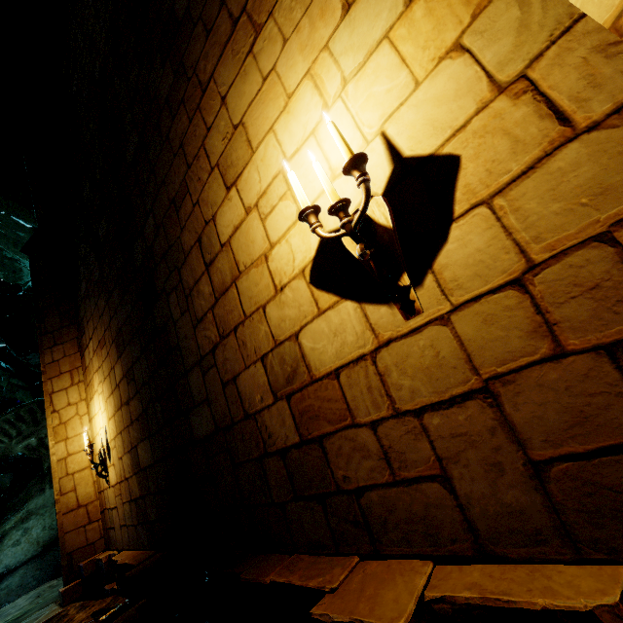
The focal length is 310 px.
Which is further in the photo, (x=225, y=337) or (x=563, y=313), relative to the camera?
(x=225, y=337)

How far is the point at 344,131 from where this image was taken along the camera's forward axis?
1.73m

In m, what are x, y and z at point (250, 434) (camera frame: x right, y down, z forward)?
(-0.48, 0.97, 2.45)

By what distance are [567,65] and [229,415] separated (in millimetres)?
2833

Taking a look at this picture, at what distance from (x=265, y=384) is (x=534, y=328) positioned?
1.70m

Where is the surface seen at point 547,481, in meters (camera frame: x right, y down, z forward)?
(0.87, 0.63, 1.15)

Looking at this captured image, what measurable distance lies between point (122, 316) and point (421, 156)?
4662 mm

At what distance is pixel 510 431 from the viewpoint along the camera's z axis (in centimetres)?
123

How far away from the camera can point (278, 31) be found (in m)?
2.07

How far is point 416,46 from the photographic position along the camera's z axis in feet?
4.69

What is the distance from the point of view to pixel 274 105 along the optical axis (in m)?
2.13

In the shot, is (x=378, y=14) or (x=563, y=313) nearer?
(x=563, y=313)

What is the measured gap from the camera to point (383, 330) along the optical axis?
5.23 ft

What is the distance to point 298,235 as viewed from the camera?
2.00m

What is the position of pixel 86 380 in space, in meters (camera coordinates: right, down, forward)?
(-4.64, 1.41, 6.41)

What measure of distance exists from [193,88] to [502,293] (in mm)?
3202

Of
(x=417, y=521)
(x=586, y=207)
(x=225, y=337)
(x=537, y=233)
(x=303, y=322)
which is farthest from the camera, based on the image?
(x=225, y=337)

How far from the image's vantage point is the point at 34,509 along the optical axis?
8.78 metres

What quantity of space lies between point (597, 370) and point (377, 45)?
1.74 meters

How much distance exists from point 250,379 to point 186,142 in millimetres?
2370

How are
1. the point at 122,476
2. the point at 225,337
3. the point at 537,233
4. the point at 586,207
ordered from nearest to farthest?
the point at 586,207 → the point at 537,233 → the point at 225,337 → the point at 122,476

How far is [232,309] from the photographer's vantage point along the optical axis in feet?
8.38

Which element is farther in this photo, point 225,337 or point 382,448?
point 225,337
